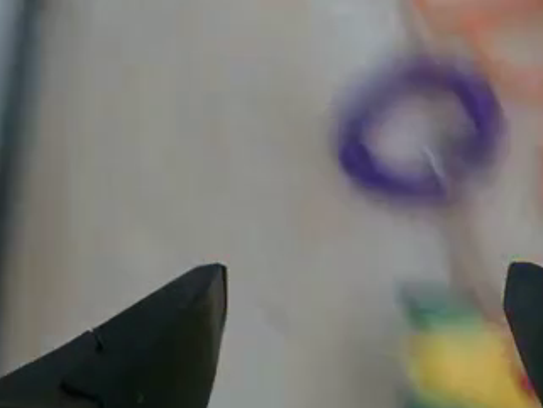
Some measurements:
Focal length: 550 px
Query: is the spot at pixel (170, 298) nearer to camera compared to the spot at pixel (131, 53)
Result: Yes.
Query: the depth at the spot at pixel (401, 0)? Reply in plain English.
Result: Relative to the camera, the spot at pixel (401, 0) sits at a depth of 19.3cm.
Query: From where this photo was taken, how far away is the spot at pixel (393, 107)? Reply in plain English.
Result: In camera coordinates, the spot at pixel (393, 107) has a depth of 18.2cm.
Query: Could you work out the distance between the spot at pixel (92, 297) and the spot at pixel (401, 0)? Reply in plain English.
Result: In the real scene, the spot at pixel (92, 297) and the spot at pixel (401, 0) are separated by 15.6cm, point to point.
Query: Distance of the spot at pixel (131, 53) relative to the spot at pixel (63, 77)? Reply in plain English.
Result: The Euclidean distance from the spot at pixel (63, 77) to the spot at pixel (131, 53) measures 3.4cm.
